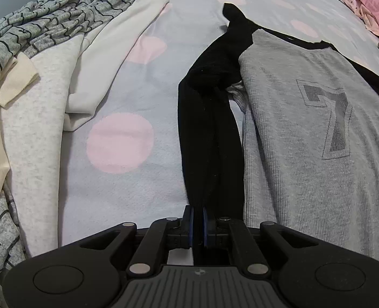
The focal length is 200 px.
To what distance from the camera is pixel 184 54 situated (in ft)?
0.828

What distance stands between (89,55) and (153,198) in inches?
8.23

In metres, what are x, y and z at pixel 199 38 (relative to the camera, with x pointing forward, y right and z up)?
(0.271, 0.012, 0.174)

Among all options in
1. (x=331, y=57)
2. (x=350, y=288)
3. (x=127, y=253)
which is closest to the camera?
(x=350, y=288)

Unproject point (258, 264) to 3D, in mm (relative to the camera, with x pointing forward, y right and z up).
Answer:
(60, 24, -38)

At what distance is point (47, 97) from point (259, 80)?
0.799ft

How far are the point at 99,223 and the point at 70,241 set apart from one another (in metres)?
0.037

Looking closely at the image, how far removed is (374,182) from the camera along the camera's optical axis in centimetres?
18.7

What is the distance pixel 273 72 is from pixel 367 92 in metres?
0.231

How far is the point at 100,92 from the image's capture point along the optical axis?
0.210m

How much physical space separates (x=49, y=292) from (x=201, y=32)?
338 millimetres

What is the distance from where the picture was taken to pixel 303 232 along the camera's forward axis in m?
0.162

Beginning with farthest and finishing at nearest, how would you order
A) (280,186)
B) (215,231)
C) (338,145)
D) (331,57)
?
(331,57) → (338,145) → (280,186) → (215,231)

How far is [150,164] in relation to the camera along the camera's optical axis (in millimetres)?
189

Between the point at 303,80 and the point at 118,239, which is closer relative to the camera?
the point at 118,239

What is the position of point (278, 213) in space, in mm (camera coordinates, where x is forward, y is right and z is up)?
(170, 82, -55)

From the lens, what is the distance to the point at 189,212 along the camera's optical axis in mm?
129

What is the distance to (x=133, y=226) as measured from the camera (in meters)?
0.093

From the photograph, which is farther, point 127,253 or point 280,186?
point 280,186

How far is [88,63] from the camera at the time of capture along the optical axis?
22.4 cm

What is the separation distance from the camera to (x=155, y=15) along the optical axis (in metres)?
0.293

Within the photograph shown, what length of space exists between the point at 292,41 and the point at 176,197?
0.336 m
